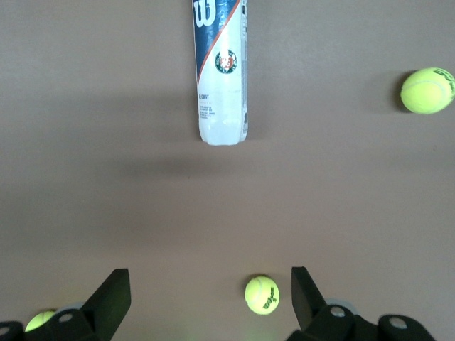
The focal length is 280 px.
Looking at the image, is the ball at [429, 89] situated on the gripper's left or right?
Right.
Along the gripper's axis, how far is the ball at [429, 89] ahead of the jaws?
9.4 inches.
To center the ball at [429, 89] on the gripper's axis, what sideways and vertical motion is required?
11.7 inches right / 5.9 inches up.
